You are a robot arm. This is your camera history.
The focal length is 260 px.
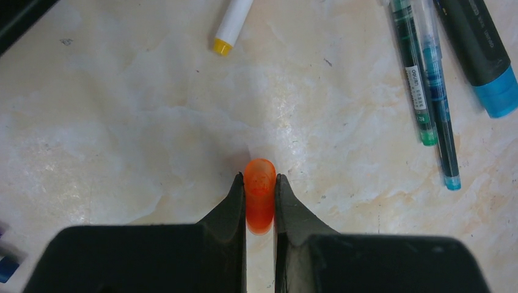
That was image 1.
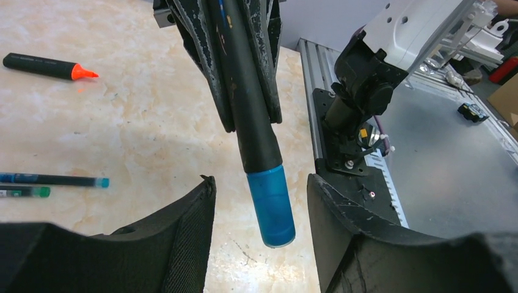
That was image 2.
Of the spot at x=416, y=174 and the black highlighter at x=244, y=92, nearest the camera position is the black highlighter at x=244, y=92.
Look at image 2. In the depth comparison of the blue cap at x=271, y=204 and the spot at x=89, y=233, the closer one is the blue cap at x=271, y=204.
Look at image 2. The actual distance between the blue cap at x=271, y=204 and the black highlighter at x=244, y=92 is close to 46 millimeters.
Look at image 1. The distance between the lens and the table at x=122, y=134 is 129 millimeters.
